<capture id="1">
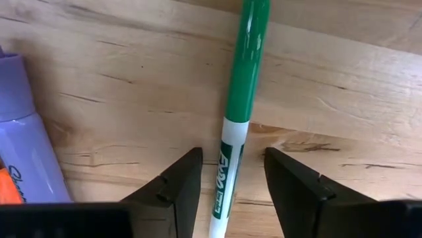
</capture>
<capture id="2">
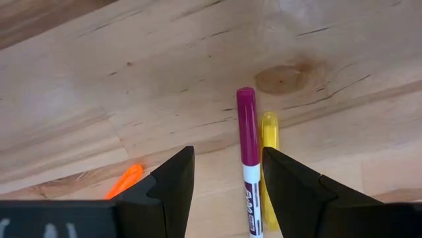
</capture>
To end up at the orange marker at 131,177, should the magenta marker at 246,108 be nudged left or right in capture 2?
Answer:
left
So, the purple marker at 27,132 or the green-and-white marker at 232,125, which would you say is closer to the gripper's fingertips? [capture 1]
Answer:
green-and-white marker
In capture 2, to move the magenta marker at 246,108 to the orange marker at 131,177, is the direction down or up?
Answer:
down
